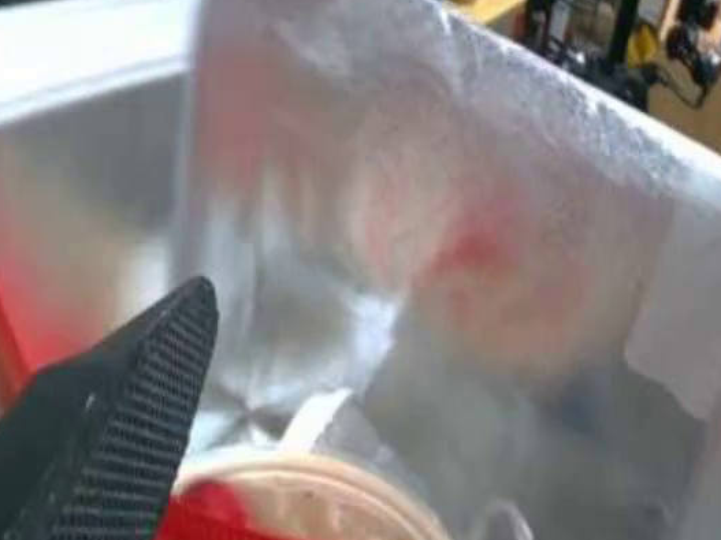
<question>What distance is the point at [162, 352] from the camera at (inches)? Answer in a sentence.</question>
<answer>I'd say 4.2 inches.</answer>
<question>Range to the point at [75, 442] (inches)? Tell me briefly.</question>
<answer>Somewhere near 3.4 inches.</answer>
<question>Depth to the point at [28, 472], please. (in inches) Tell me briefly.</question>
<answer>Close to 3.3 inches.</answer>
